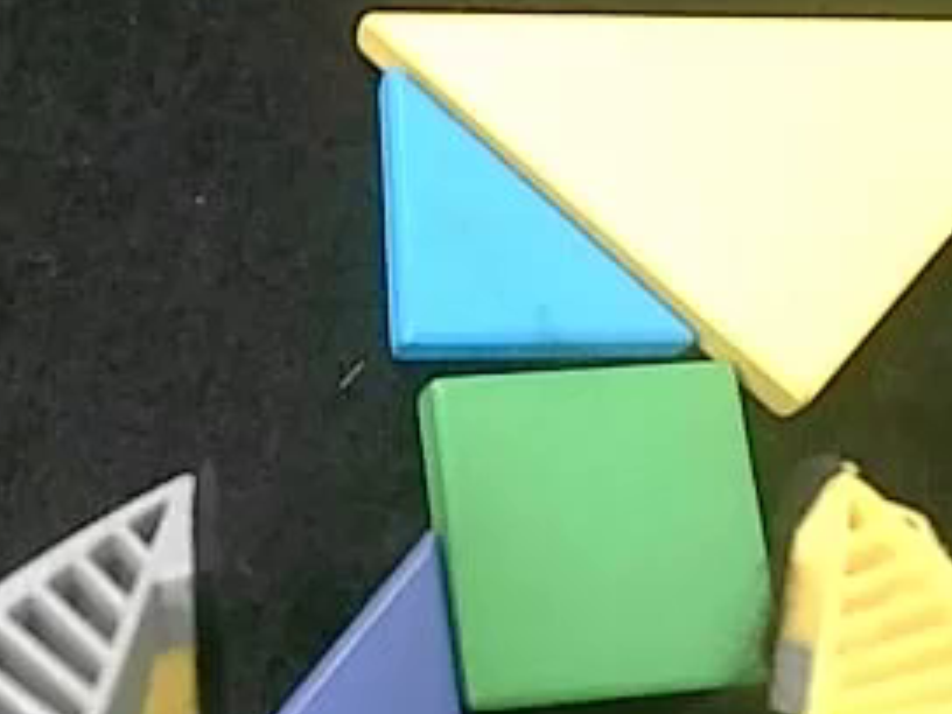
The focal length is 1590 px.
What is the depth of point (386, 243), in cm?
18.8
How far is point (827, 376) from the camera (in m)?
0.184
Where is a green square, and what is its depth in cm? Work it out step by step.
Pixel: (593, 537)
Opposite edges: (583, 367), (613, 698)
Span in pixels = sqrt((613 - 583)^2 + (698 - 367)^2) = 332 px
Real span: about 3.5 cm
Depth = focal length * real span / span in pixels = 1590 * 3.5 / 332 = 16.8 cm
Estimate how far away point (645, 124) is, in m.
0.189
